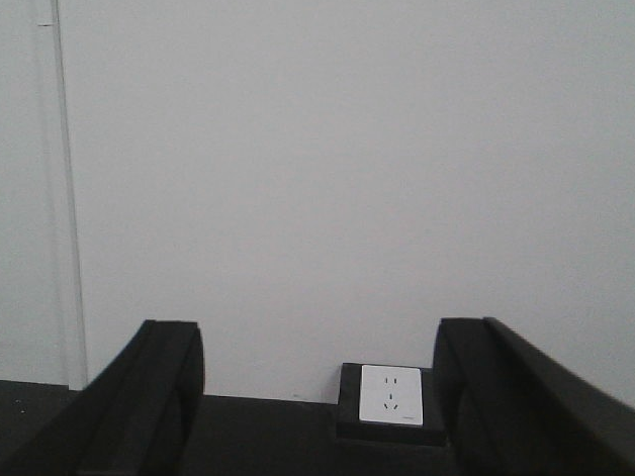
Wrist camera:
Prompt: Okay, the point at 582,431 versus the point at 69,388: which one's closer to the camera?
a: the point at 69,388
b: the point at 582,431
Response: b: the point at 582,431

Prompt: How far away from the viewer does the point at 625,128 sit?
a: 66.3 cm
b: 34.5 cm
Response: a: 66.3 cm

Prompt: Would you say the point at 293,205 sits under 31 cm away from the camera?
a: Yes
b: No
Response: b: No

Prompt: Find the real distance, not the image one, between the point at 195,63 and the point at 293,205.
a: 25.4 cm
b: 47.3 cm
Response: a: 25.4 cm

